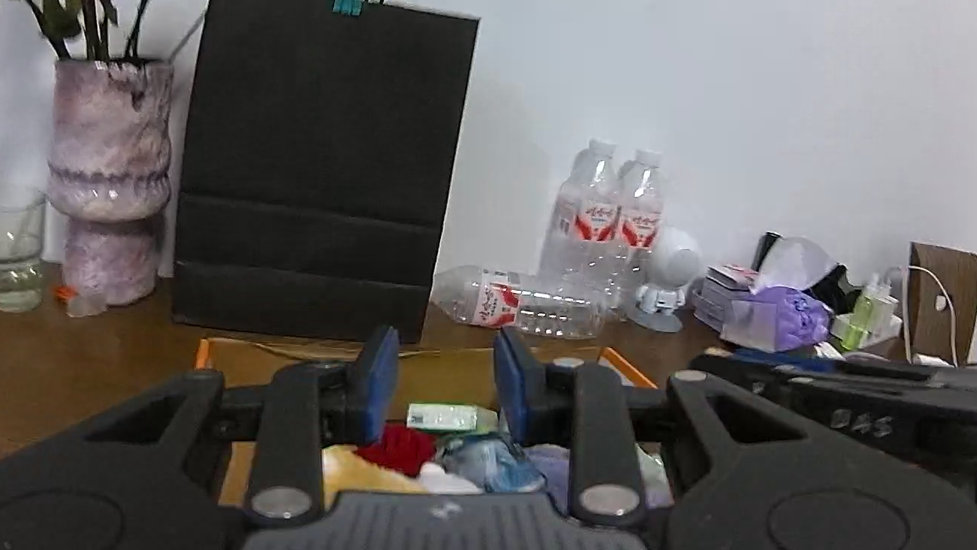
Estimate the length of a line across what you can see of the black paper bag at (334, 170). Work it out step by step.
Physical size ≈ 25.4 cm
Endpoints: (184, 146), (447, 189)
Size in the image = √((447 − 184)² + (189 − 146)²) = 266 px
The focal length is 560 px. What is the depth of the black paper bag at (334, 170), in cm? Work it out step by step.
Depth = focal length × physical size ÷ size in the image = 560 × 25.4 ÷ 266 = 53.5 cm
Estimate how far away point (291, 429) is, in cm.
7.7
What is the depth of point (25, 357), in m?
0.373
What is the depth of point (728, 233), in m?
0.802
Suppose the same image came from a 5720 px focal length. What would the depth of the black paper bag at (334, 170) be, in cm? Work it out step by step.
Depth = focal length × physical size ÷ size in the image = 5720 × 25.4 ÷ 266 = 546.2 cm
